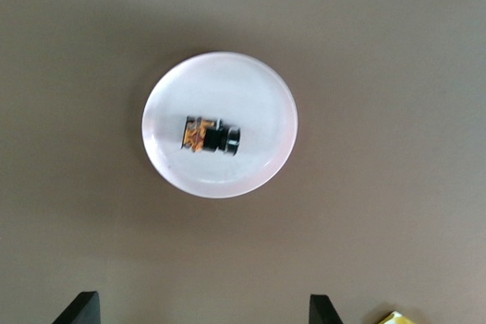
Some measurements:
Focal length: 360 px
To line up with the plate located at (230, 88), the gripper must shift right.
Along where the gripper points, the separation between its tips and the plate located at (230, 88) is 26.5 centimeters.
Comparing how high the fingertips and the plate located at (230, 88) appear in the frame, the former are lower.
